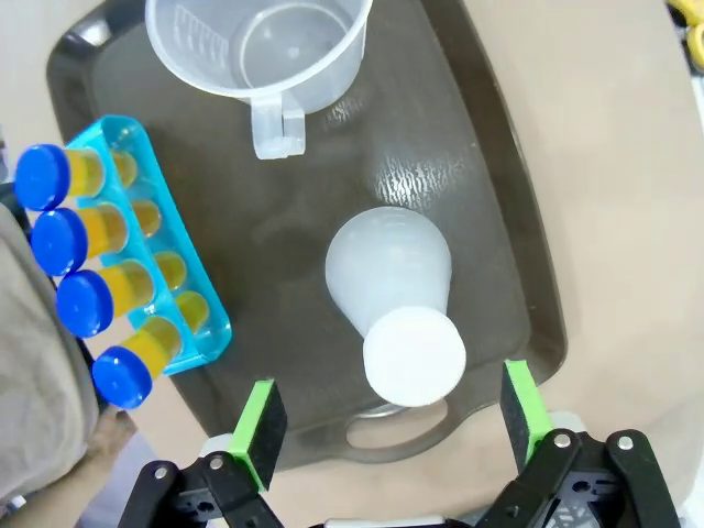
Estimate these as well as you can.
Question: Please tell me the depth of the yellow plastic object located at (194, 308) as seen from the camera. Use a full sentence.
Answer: By my estimate, the yellow plastic object located at (194, 308) is 24.8 cm from the camera.

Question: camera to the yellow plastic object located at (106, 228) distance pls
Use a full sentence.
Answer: The estimated depth of the yellow plastic object located at (106, 228) from the camera is 19.2 cm.

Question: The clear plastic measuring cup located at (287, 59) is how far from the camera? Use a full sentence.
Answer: The clear plastic measuring cup located at (287, 59) has a depth from the camera of 23.4 cm.

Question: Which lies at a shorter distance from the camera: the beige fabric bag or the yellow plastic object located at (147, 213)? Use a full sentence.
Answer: Weighing the beige fabric bag against the yellow plastic object located at (147, 213) for camera distance, the nearer is the yellow plastic object.

